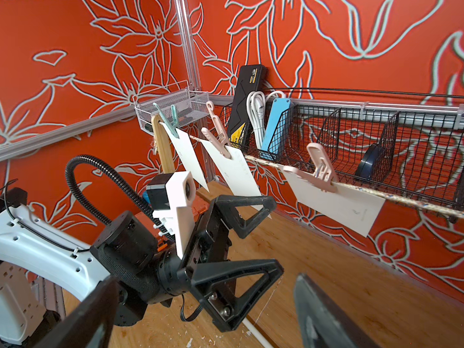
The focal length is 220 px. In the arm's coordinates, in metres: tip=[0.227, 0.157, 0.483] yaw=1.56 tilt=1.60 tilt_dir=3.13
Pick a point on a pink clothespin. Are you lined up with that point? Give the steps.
Pink clothespin: at (323, 176)
Going straight down, the gripper lands: below the image
Error right in the image ≈ 0.104 m
Error up in the image ≈ 0.109 m
Image right, in the arm's axes = (cos(yaw), sin(yaw)) = (cos(1.56), sin(1.56)) = (0.011, 1.000)
Image up, in the arm's axes = (-sin(yaw), cos(yaw)) = (-1.000, 0.011)
Move = error right · image right + error up · image up = 0.104 · (0.011, 1.000) + 0.109 · (-1.000, 0.011) = (-0.108, 0.105) m
New position = tip + move = (0.227, 0.157) + (-0.108, 0.105) = (0.119, 0.262) m
Distance to move = √((-0.108)² + 0.105²) = 0.151 m
Lined up (within 0.02 m)? 0.151 ≥ 0.02, so no
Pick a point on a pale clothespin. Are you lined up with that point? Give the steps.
Pale clothespin: at (171, 125)
Going straight down, the gripper lands: below the image
Error right in the image ≈ -0.071 m
Error up in the image ≈ 0.328 m
Image right, in the arm's axes = (cos(yaw), sin(yaw)) = (cos(1.56), sin(1.56)) = (0.011, 1.000)
Image up, in the arm's axes = (-sin(yaw), cos(yaw)) = (-1.000, 0.011)
Move = error right · image right + error up · image up = -0.071 · (0.011, 1.000) + 0.328 · (-1.000, 0.011) = (-0.329, -0.067) m
New position = tip + move = (0.227, 0.157) + (-0.329, -0.067) = (-0.102, 0.090) m
Distance to move = √((-0.329)² + (-0.067)²) = 0.336 m
Lined up (within 0.02 m)? 0.336 ≥ 0.02, so no
